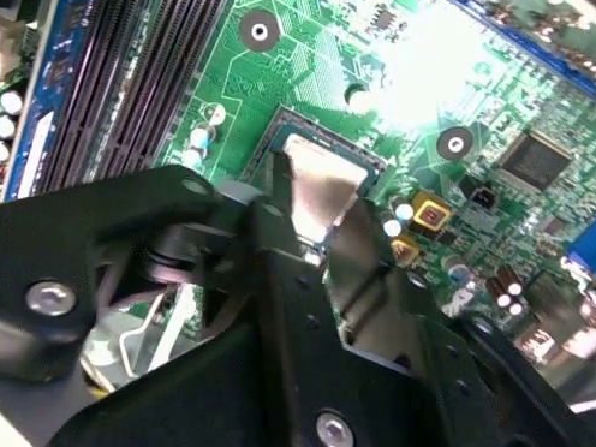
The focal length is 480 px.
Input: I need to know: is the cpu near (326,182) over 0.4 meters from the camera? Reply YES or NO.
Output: NO
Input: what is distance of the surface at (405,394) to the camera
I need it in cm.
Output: 8.7 centimeters
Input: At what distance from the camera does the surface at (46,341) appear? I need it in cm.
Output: 6.0 centimeters
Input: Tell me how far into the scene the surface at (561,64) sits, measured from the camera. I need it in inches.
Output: 5.6 inches
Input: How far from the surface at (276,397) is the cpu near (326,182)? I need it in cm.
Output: 10.5 centimeters
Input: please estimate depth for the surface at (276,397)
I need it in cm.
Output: 6.7 centimeters
